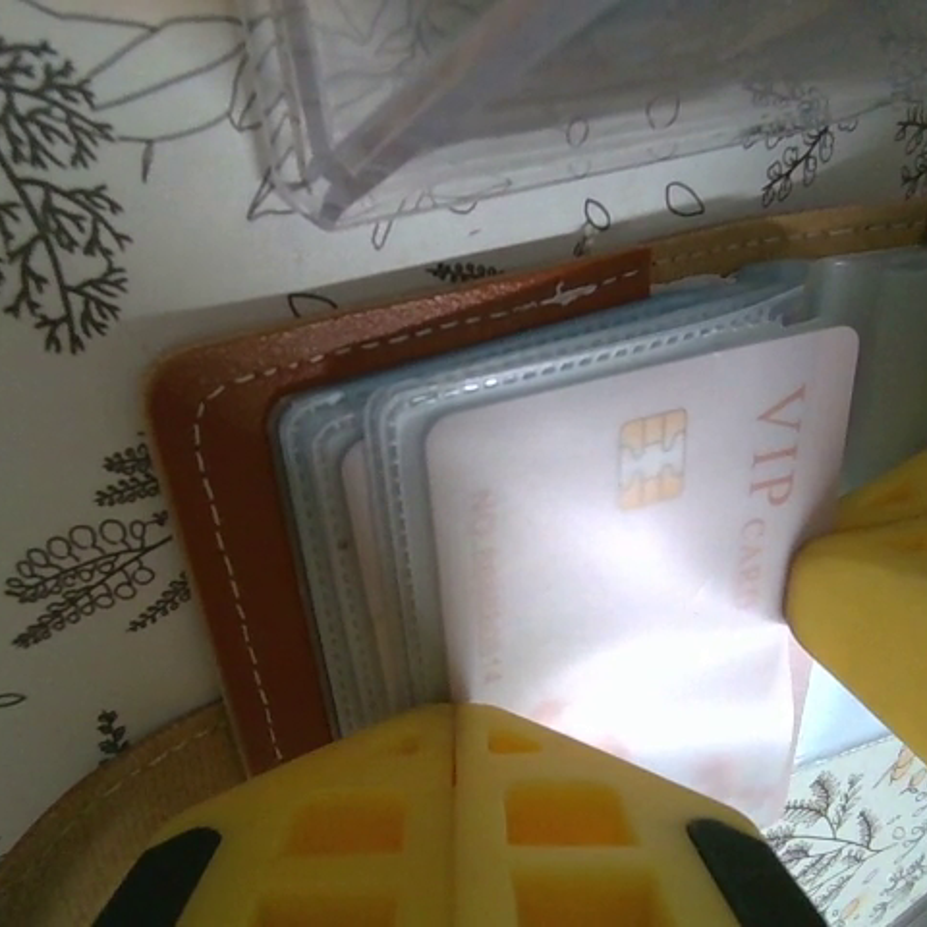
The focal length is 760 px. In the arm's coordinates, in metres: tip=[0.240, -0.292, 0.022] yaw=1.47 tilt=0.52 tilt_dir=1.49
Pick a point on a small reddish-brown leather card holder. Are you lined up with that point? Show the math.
Small reddish-brown leather card holder: pixel (211, 551)
Going straight down, the gripper lands at: (414, 692)
Gap right in the image ≈ -0.024 m
Gap up in the image ≈ 0.032 m
Image right, in the arm's axes = (cos(yaw), sin(yaw)) = (cos(1.47), sin(1.47)) = (0.101, 0.995)
Image up, in the arm's axes = (-sin(yaw), cos(yaw)) = (-0.995, 0.101)
Move = gap right · image right + gap up · image up = -0.024 · (0.101, 0.995) + 0.032 · (-0.995, 0.101) = (-0.034, -0.021) m
New position = tip + move = (0.240, -0.292) + (-0.034, -0.021) = (0.206, -0.313) m
Distance to move = √((-0.034)² + (-0.021)²) = 0.040 m
Lined up (within 0.02 m)? 0.040 ≥ 0.02, so no
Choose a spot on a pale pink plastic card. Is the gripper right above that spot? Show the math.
Pale pink plastic card: pixel (622, 559)
Going straight down, the gripper lands at: (414, 692)
Gap right in the image ≈ 0.021 m
Gap up in the image ≈ 0.022 m
Image right, in the arm's axes = (cos(yaw), sin(yaw)) = (cos(1.47), sin(1.47)) = (0.101, 0.995)
Image up, in the arm's axes = (-sin(yaw), cos(yaw)) = (-0.995, 0.101)
Move = gap right · image right + gap up · image up = 0.021 · (0.101, 0.995) + 0.022 · (-0.995, 0.101) = (-0.020, 0.023) m
New position = tip + move = (0.240, -0.292) + (-0.020, 0.023) = (0.220, -0.269) m
Distance to move = √((-0.020)² + 0.023²) = 0.030 m
Lined up (within 0.02 m)? 0.030 ≥ 0.02, so no
